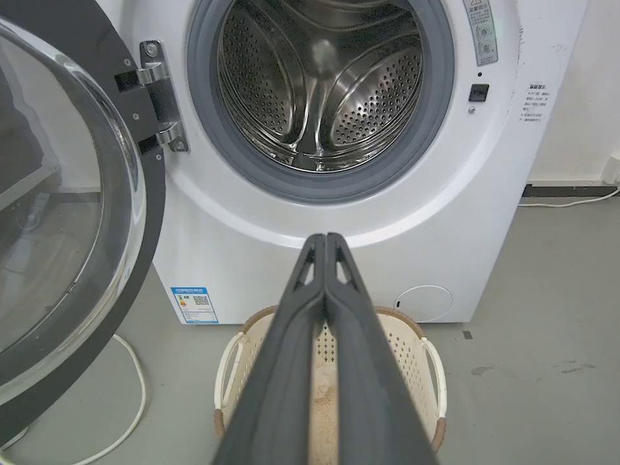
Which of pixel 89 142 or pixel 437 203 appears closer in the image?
pixel 89 142

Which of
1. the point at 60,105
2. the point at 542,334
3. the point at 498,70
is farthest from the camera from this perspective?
the point at 542,334

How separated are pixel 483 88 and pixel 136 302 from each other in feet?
2.730

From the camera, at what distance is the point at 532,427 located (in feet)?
1.628

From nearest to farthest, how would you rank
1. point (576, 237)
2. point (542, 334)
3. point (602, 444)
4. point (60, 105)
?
point (60, 105)
point (602, 444)
point (542, 334)
point (576, 237)

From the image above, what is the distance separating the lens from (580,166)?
3.168 ft

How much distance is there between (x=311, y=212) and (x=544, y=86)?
0.358m

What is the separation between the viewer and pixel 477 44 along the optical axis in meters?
0.352

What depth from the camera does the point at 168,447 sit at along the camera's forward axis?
0.526 metres

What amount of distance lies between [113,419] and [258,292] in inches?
12.90

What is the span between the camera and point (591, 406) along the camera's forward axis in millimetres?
509

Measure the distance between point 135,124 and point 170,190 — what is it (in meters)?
0.130

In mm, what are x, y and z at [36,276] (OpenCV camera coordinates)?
(-268, 43, 320)

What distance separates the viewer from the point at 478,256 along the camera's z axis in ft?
1.721

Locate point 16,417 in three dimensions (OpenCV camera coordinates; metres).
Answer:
(-0.255, 0.161, 0.279)

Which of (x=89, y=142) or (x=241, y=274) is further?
(x=241, y=274)

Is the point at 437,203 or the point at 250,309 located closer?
the point at 437,203

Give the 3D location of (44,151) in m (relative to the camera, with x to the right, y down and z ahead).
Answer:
(-0.248, -0.076, 0.301)

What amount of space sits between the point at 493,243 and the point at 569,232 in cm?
61.0

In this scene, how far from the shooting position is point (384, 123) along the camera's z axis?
44.0 cm

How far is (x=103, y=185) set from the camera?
343 mm

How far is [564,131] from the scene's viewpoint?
2.954ft

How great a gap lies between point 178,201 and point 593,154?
1.229 meters
